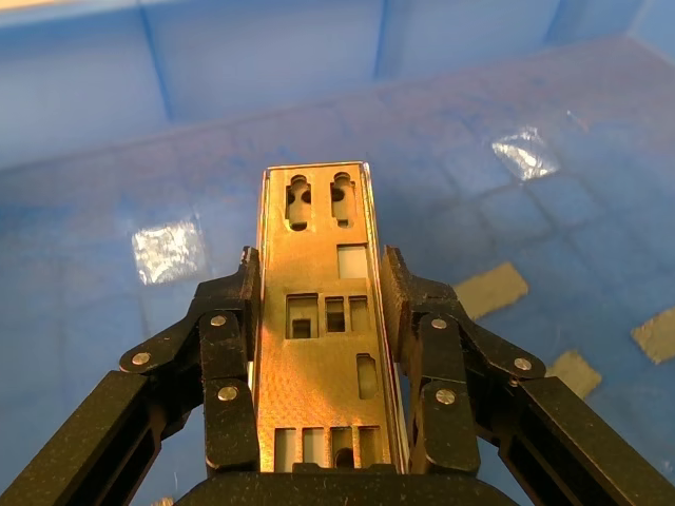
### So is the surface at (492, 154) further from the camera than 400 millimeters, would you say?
nope

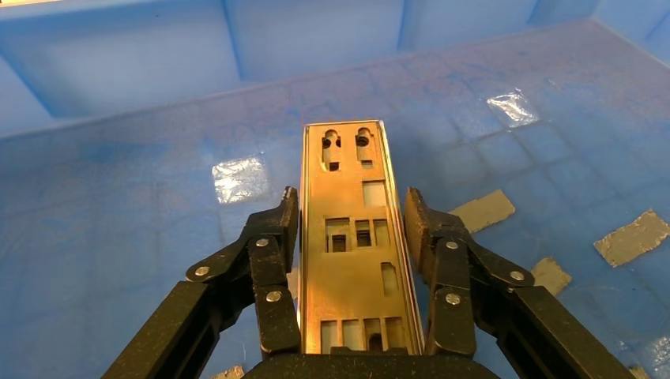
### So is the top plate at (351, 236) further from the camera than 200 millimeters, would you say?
nope

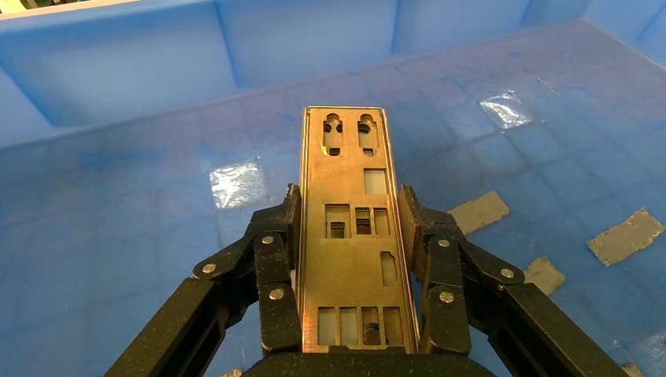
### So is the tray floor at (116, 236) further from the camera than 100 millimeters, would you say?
yep

